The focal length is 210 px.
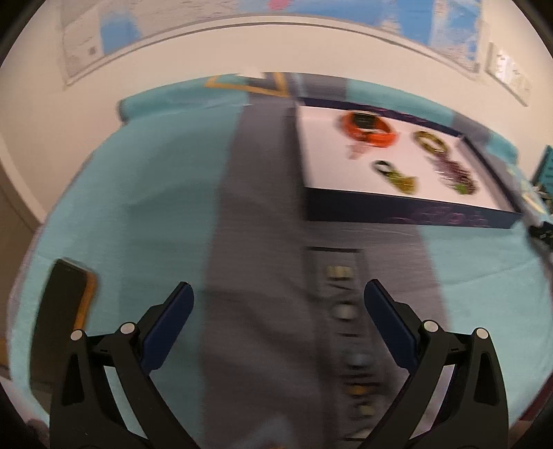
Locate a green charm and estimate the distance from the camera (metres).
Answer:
(397, 174), 0.184 metres

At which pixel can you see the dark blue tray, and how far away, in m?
[408,212], 0.142 m

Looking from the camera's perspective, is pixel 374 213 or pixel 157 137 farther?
pixel 157 137

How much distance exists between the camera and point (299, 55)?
10.60 inches

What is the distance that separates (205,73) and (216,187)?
27.1 centimetres

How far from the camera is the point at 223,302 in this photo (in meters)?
0.12

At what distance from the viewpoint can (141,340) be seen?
0.06 m

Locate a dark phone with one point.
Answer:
[64,317]

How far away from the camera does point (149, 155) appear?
0.694ft

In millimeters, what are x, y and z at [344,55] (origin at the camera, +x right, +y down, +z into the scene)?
(112, -282, 262)

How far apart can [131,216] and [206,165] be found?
8.7cm

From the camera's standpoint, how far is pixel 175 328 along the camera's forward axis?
0.08m

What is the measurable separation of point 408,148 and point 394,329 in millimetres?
244

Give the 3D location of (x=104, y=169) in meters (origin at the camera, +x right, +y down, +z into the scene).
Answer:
(-0.225, -0.068, 0.200)

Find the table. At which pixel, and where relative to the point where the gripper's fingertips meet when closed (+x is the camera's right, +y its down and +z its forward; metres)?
(145, 193), offset (-0.125, -0.062, 0.040)

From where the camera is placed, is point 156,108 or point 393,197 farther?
point 156,108

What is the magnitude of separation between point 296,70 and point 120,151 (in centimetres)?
30.4

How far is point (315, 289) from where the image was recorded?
4.83 inches

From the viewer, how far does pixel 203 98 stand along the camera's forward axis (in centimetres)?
30.5

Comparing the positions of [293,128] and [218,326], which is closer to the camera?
[218,326]

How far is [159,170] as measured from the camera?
0.19m
